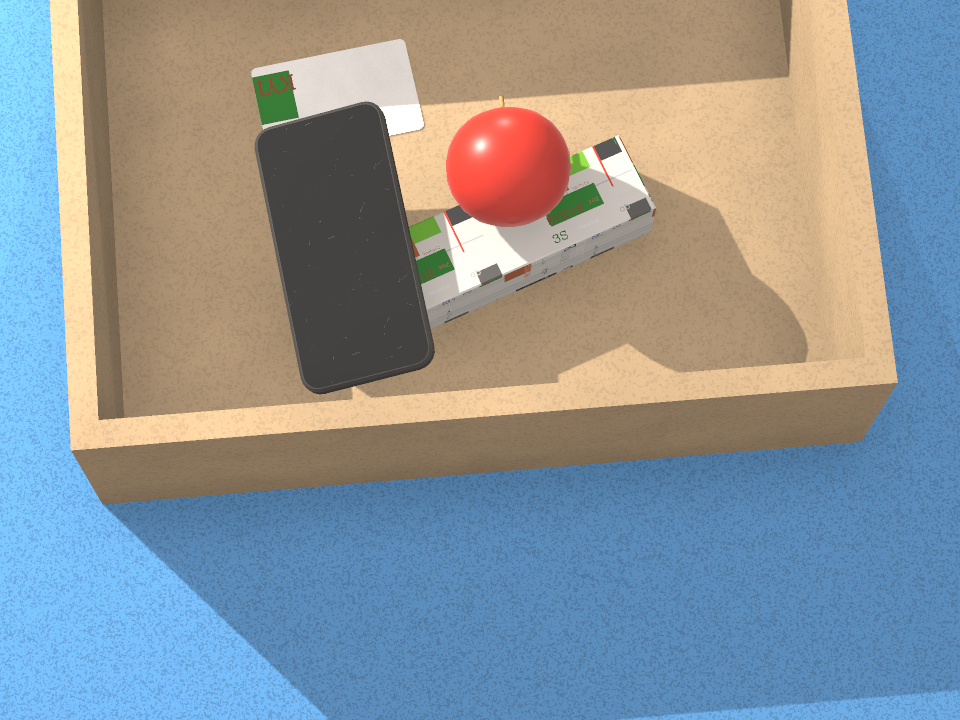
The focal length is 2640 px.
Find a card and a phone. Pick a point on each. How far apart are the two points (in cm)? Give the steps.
Card: pixel (341, 86), depth ≈ 144.1 cm
Phone: pixel (344, 248), depth ≈ 135.9 cm
Gap across the image ≈ 9.2 cm
Depth gap = 144.1 − 135.9 = 8.2 cm
Straight-line distance = √(gap across the image² + depth gap²) = √(9.2² + 8.2²) = 12.3 cm
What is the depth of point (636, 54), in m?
1.449
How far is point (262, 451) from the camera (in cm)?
130.1
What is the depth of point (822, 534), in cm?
138.1
